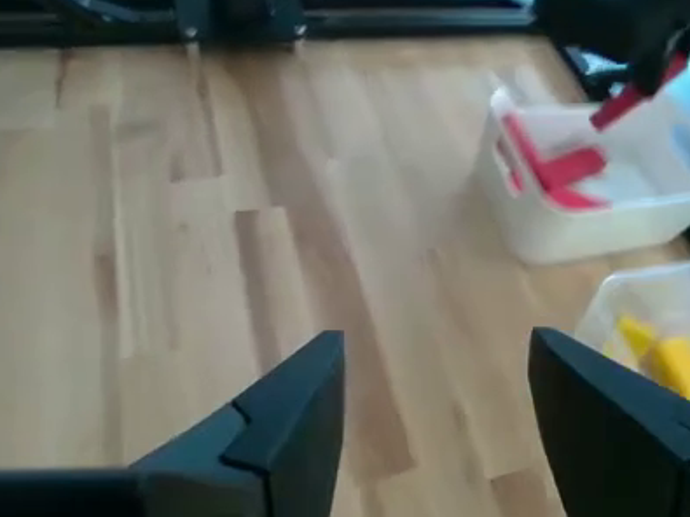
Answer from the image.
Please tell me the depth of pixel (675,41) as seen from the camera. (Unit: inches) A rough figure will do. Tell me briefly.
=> The camera is separated from pixel (675,41) by 14 inches.
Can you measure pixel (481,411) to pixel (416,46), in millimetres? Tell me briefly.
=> As the crow flies, pixel (481,411) to pixel (416,46) is 426 millimetres.
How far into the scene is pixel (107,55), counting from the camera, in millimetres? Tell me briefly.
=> Measured from the camera, pixel (107,55) is 563 millimetres away.
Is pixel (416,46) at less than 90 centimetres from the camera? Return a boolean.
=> True
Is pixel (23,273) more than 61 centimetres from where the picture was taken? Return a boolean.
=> False
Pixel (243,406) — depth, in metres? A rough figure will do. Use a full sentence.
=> From the viewpoint of this photo, pixel (243,406) is 0.08 metres away.
